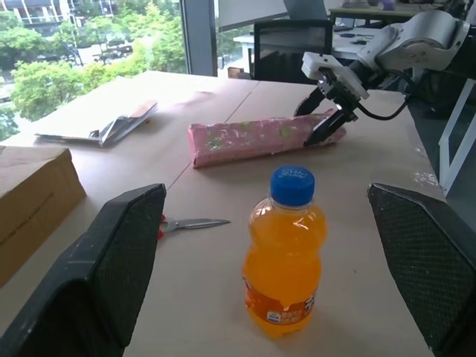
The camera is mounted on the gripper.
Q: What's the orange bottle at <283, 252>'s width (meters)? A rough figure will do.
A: ~0.05 m.
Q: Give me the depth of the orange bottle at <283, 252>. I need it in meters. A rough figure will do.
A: ~0.19 m.
